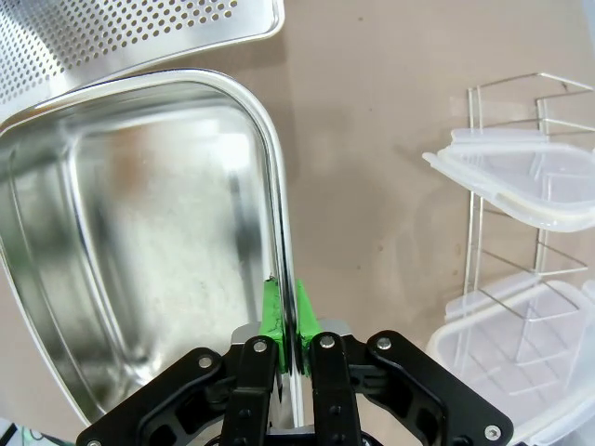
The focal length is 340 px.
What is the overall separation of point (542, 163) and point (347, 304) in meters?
0.25

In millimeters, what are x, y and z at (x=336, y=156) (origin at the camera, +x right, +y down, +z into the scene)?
(29, -62, 285)

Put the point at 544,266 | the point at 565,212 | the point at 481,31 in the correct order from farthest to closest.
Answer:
the point at 544,266
the point at 481,31
the point at 565,212

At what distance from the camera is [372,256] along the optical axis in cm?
29.8

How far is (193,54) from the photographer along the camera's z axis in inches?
10.77

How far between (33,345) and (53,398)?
3.46 inches

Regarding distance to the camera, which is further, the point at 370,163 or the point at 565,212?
the point at 370,163

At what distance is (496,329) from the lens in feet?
1.00

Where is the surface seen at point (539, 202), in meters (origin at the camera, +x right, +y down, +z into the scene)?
(0.119, -0.013, 0.139)

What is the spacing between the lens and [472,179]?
0.575 ft

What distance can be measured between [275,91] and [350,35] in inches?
3.42

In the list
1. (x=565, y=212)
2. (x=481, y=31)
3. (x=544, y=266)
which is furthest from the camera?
(x=544, y=266)

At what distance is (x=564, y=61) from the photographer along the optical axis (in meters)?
0.26

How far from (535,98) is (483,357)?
0.920 feet

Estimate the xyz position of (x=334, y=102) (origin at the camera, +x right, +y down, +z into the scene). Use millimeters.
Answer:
(28, -109, 278)

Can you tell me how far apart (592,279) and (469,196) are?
0.22 m

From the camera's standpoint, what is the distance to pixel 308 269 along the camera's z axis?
0.986 ft

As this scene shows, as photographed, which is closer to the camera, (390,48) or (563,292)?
(390,48)

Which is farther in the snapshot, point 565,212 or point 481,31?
point 481,31

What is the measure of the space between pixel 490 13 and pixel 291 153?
25.9 cm

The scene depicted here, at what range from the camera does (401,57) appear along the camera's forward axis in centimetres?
27.0

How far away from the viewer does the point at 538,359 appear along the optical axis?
31.2 centimetres

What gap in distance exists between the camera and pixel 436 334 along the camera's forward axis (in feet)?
1.01
